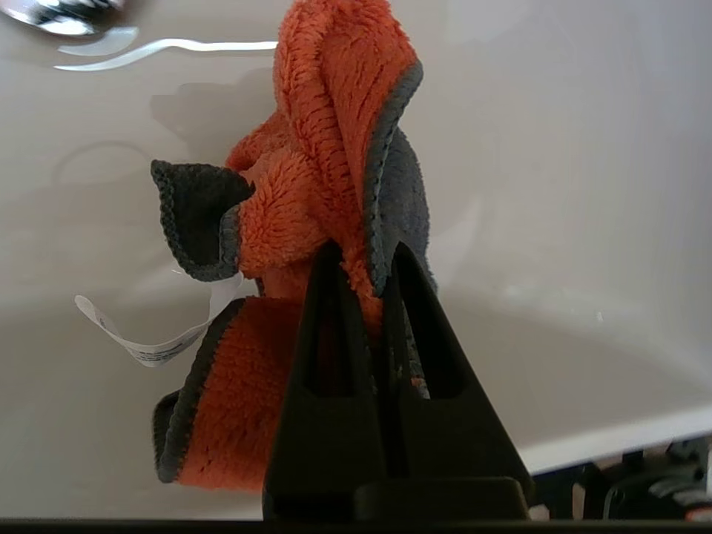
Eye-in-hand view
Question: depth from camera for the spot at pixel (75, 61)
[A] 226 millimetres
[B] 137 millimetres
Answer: A

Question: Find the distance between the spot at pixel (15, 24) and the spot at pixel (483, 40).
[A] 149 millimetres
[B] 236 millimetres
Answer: B

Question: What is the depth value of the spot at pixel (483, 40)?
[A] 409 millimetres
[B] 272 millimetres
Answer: B

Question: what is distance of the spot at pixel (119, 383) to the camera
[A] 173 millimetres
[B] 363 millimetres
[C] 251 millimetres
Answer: C

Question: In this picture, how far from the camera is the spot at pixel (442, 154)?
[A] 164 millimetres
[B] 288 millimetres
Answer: B

